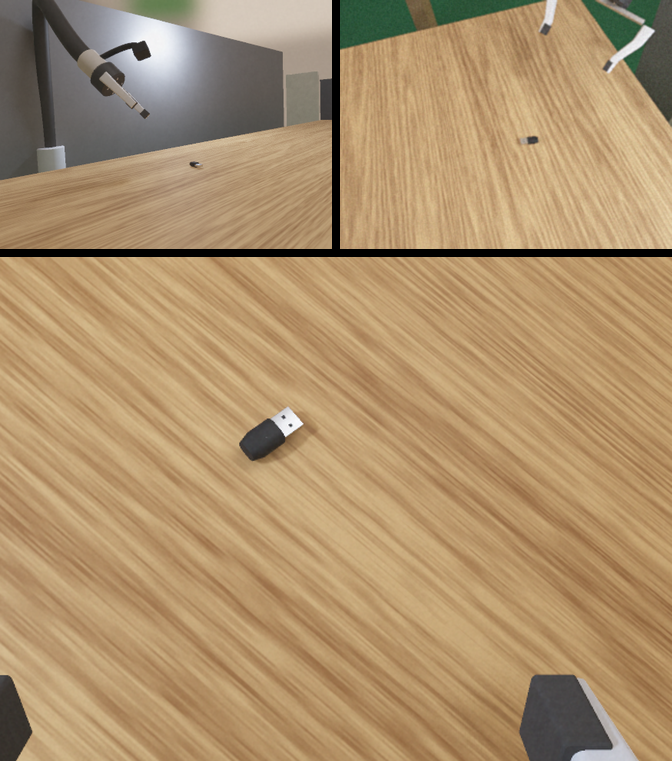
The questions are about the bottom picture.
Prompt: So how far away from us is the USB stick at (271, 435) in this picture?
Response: around 251 millimeters

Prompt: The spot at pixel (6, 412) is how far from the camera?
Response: around 236 millimeters

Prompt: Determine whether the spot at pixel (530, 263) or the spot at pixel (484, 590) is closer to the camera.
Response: the spot at pixel (484, 590)

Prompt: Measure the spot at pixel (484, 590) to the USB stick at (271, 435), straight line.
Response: around 128 millimeters

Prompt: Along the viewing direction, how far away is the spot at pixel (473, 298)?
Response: around 315 millimeters

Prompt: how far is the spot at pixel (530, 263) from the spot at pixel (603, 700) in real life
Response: around 253 millimeters

